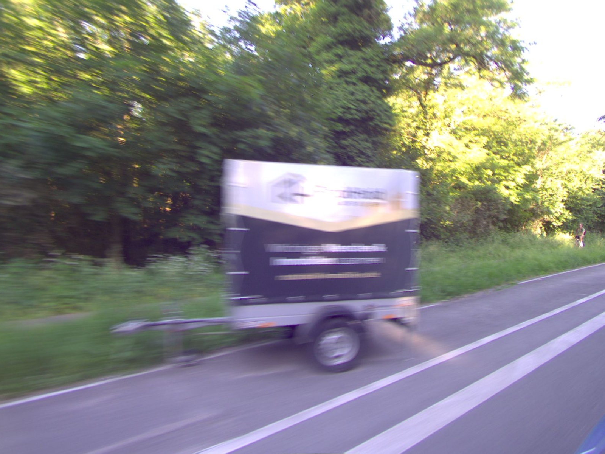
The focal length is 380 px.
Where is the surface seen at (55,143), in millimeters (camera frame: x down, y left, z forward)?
(-1660, 5053, 7931)

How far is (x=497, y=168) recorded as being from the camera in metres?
22.0

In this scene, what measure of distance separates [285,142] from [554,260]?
10.5 metres

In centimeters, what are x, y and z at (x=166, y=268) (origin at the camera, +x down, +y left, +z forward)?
(61, 207, 584)

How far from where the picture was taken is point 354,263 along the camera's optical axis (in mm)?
4150

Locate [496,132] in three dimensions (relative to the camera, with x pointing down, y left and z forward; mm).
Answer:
(-6891, -14815, 27926)

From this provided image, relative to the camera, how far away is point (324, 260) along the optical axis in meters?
4.07

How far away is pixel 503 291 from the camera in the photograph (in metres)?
8.55

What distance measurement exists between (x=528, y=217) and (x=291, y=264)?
29537 millimetres

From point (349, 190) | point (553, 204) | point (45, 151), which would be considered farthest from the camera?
point (553, 204)

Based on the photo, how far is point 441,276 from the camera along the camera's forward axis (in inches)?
364

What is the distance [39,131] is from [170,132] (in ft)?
8.51

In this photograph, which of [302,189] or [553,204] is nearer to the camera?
[302,189]

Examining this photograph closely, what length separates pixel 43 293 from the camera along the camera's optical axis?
6.99m

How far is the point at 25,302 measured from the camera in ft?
22.4

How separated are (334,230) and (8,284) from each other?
243 inches

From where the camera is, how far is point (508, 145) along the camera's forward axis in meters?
24.4

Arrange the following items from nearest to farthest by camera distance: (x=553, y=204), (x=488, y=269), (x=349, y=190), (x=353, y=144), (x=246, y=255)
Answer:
(x=246, y=255) → (x=349, y=190) → (x=488, y=269) → (x=353, y=144) → (x=553, y=204)

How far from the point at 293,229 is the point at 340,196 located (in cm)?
63

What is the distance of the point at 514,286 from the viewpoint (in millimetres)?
9138

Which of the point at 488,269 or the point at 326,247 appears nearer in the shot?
the point at 326,247

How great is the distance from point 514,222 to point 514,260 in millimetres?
17727

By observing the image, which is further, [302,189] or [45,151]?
[45,151]
